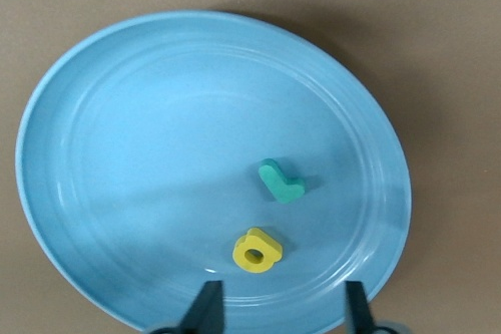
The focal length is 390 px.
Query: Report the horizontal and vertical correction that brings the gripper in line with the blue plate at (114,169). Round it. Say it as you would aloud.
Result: left: nine centimetres, up: five centimetres
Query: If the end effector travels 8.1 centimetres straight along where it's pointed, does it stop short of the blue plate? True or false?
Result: false
